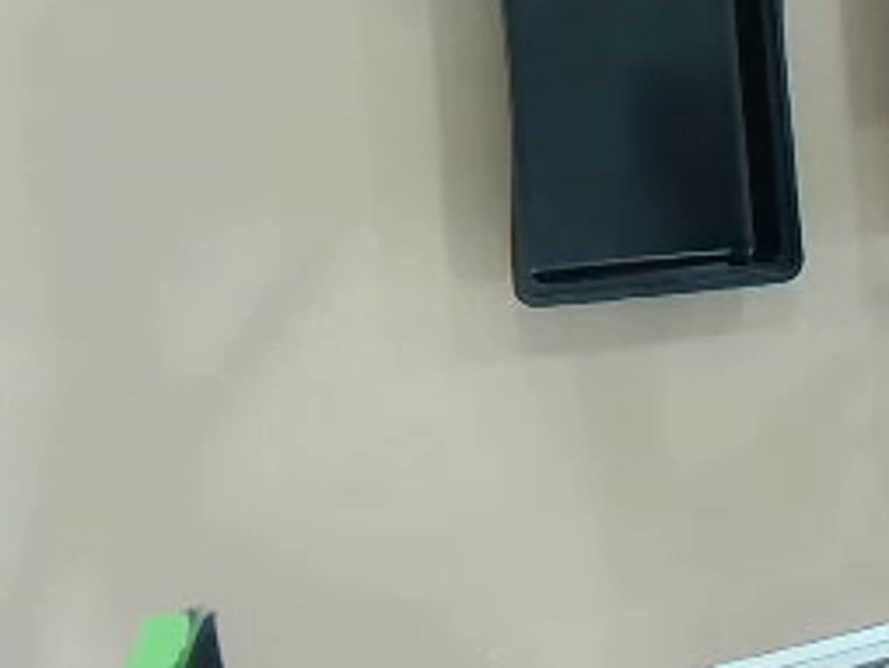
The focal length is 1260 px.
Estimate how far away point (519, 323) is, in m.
0.574
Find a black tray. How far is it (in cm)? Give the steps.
Pixel: (642, 1)
Edge pixels: (513, 93), (782, 75)
Span in the image = sqrt((782 - 513)^2 + (93 - 75)^2) = 270 px
Real span ≈ 12.7 cm
Depth = focal length * real span / span in the image = 1260 * 12.7 / 270 = 59.3 cm
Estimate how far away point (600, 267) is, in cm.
58.2
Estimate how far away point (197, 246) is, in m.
0.531
